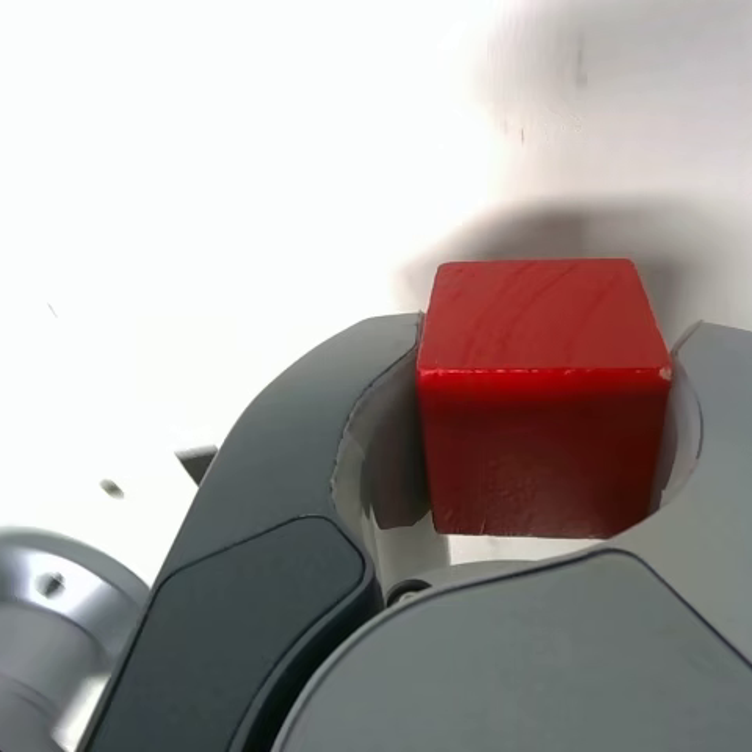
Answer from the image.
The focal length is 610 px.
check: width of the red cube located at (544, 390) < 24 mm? No.
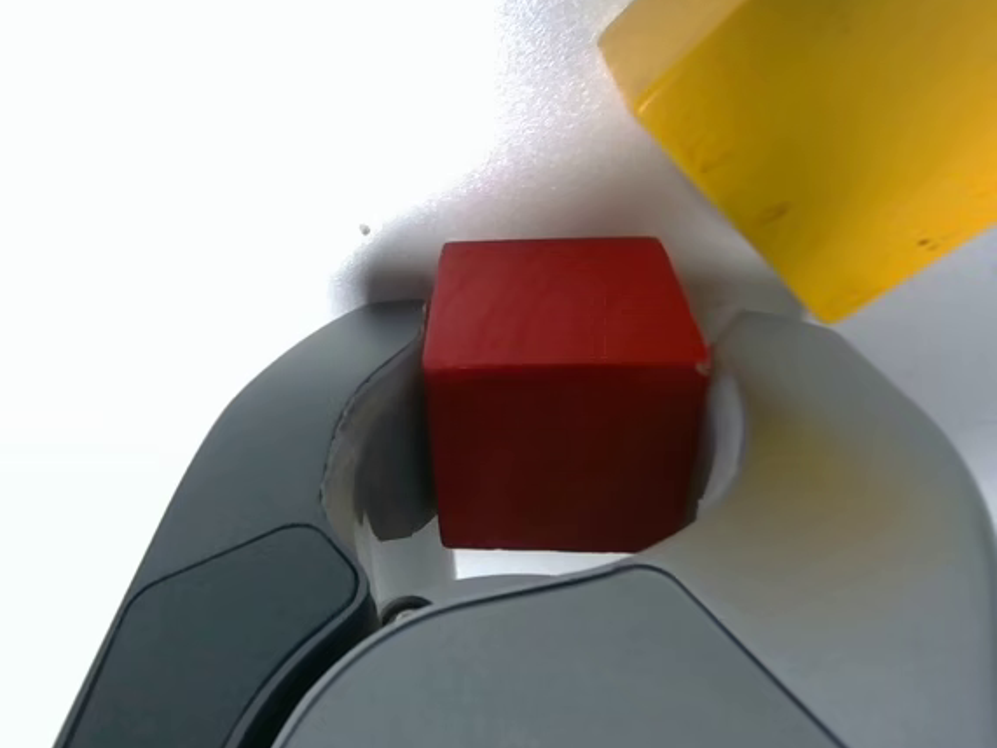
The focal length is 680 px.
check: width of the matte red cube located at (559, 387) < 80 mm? Yes.
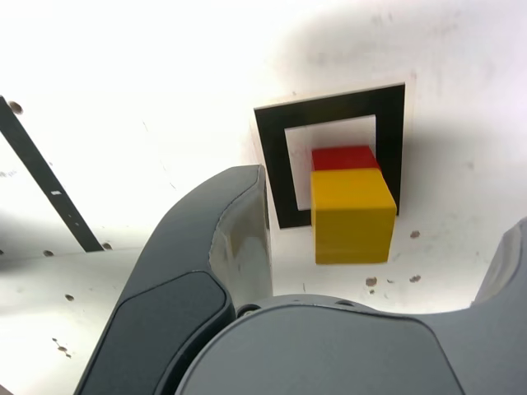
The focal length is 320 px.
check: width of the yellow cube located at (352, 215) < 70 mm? Yes.
